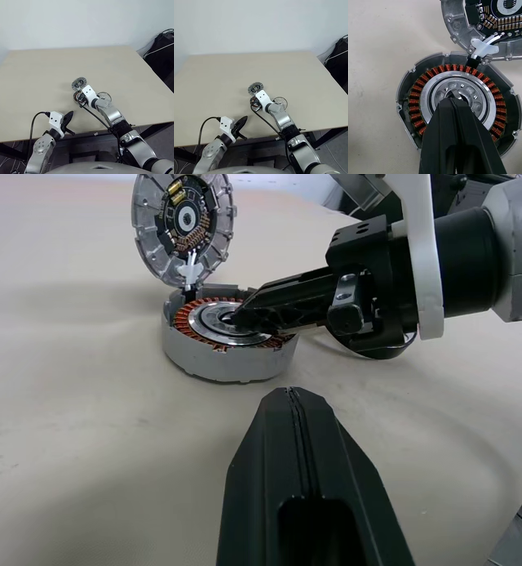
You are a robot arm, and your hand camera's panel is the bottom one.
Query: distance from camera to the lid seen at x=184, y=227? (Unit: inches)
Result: 8.7 in
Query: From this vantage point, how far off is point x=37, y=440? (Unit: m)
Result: 0.146 m
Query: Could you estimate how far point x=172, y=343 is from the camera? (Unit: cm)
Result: 19.7 cm
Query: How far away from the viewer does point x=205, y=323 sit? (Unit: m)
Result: 0.209 m
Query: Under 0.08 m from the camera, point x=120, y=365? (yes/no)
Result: No
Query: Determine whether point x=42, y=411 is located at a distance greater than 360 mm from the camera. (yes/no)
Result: No
